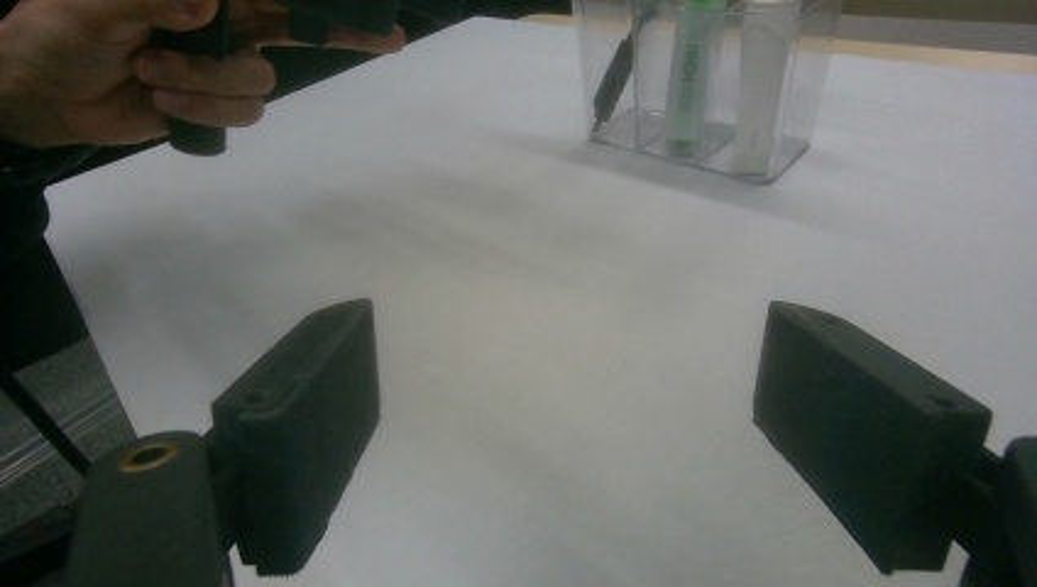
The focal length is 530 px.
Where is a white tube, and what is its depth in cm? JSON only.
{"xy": [756, 108], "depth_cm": 26.7}
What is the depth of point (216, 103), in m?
0.236
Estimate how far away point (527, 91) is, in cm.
44.3
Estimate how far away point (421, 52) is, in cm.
57.2
